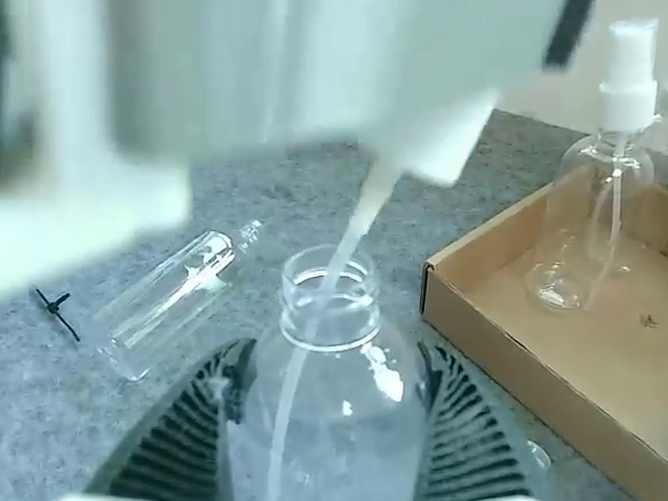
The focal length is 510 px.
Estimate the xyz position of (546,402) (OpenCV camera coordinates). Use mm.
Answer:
(93, 67, 224)

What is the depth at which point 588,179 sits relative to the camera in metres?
0.24

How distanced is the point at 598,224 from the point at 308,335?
0.19 meters

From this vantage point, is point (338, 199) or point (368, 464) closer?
point (368, 464)

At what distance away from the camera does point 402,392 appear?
0.11 m

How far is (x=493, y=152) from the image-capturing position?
1.321ft

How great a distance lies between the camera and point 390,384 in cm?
11.0

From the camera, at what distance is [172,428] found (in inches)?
3.57

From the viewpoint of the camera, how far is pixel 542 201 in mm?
296

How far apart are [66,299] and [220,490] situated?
26.6 centimetres

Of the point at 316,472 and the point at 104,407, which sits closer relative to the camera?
the point at 316,472

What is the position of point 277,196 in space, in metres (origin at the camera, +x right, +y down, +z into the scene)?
(-0.041, -0.039, 0.374)

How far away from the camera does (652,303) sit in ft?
0.92

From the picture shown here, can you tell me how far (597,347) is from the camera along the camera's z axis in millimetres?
262

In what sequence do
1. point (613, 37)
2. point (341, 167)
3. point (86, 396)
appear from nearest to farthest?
point (613, 37) < point (86, 396) < point (341, 167)

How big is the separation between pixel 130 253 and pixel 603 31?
36.7cm

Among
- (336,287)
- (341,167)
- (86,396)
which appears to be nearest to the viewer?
(336,287)

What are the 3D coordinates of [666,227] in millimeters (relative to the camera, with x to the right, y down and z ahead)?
(197, -14, 300)

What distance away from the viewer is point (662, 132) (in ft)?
0.81

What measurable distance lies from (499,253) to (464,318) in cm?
6.4

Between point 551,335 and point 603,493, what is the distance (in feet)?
0.27

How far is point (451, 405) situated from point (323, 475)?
3.6cm

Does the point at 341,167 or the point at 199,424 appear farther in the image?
the point at 341,167
